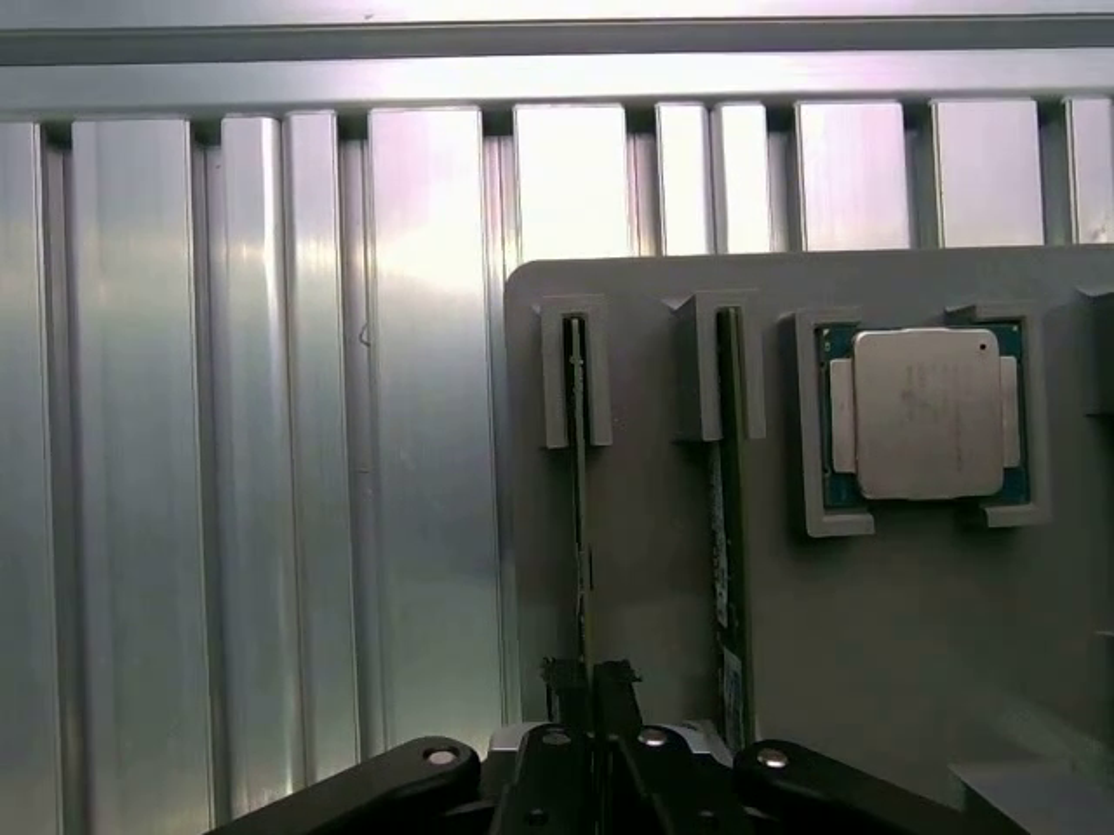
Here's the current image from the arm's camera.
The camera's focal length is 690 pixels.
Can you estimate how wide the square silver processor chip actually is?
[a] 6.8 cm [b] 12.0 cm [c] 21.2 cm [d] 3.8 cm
[d] 3.8 cm
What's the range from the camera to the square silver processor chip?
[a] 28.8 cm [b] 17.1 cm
[b] 17.1 cm
